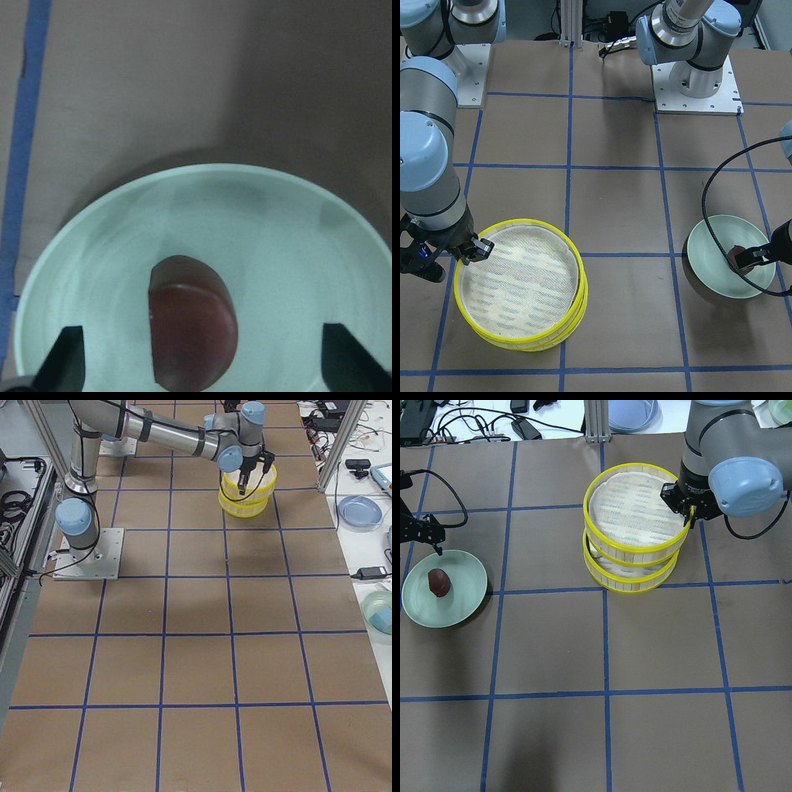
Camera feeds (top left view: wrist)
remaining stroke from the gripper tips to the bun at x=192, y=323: 1.5cm.
